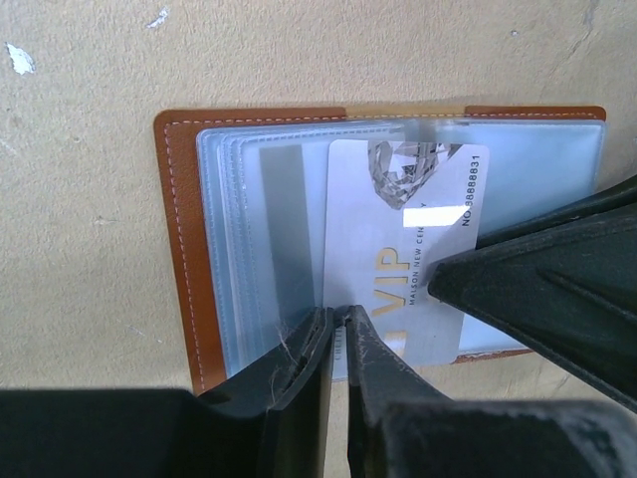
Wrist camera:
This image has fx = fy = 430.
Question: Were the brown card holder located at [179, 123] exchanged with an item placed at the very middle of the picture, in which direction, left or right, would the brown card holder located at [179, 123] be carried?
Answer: Right.

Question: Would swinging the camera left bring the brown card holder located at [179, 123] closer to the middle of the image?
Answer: Yes.

